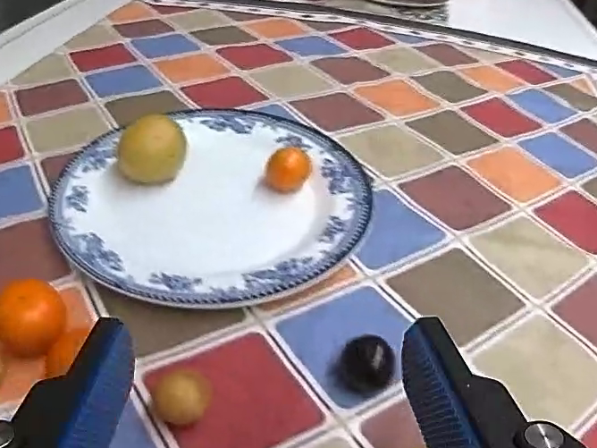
From the camera's spot, on which side of the yellow fruit seen at column 152, row 147 should I tell someone to look for the small orange seen at column 28, row 316, right or left?
left
Moving at the same steady speed straight from the camera, which could the gripper reach last, the small orange seen at column 28, row 316 or the yellow fruit seen at column 152, row 147?
the yellow fruit
Sweeping a vertical line from the image's left edge toward its right, would it reach the yellow fruit seen at column 152, row 147 before the small orange seen at column 28, row 316?
no
Suppose a depth sensor read the yellow fruit seen at column 152, row 147 as exactly as far away as the small orange seen at column 28, row 316, and the reading for the small orange seen at column 28, row 316 was accurate. Was the reading for the yellow fruit seen at column 152, row 147 too high or too low?
too low
For a loop over y counting up from 0 in top-left-origin pixel coordinates, which is reached first, the yellow fruit seen at column 152, row 147 or the small orange seen at column 28, row 316?
the yellow fruit
If you slide a card upward over the picture from the bottom, which of the small orange seen at column 28, row 316 or the yellow fruit seen at column 152, row 147 disappears sooner?
the small orange
